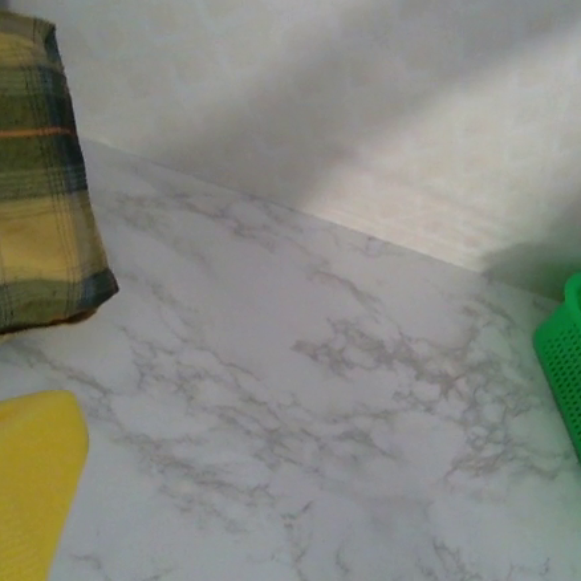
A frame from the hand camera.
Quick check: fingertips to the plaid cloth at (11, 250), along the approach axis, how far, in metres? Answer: 0.195 metres
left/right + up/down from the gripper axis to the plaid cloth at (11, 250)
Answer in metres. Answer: left by 0.198 metres, then down by 0.072 metres
